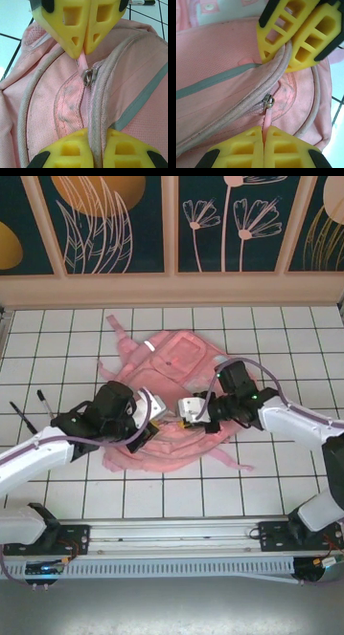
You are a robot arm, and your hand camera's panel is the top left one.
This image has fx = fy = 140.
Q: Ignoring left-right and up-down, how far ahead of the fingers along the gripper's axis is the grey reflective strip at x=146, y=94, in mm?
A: 53 mm
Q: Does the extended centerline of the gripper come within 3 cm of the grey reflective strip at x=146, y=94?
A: no
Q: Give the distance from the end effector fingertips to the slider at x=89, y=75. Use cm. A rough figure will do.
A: 4 cm
